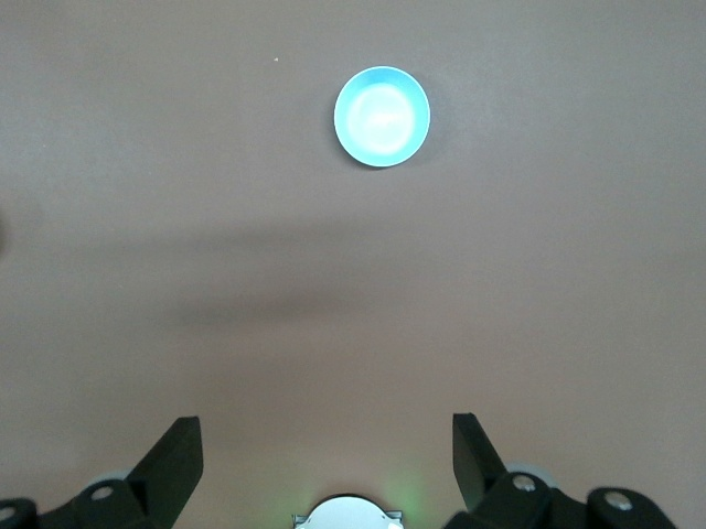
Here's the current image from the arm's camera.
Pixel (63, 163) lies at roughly 58.8 centimetres from the camera.
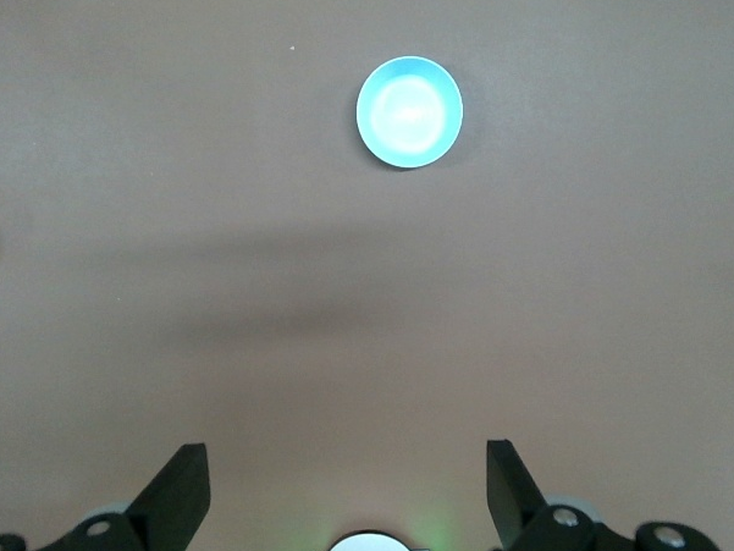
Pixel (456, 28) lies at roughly 54.3 centimetres from the camera.
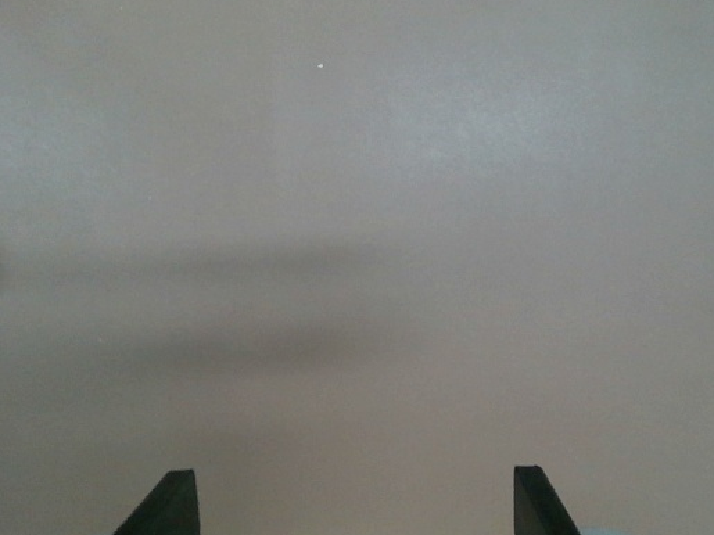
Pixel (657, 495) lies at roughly 61.7 centimetres from the camera.
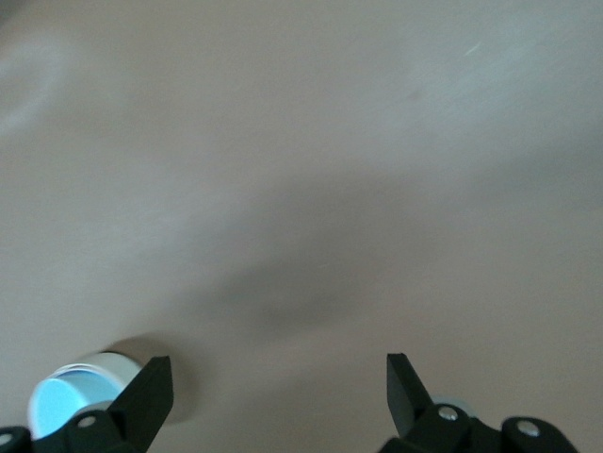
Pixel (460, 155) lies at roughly 31.9 centimetres from the camera.
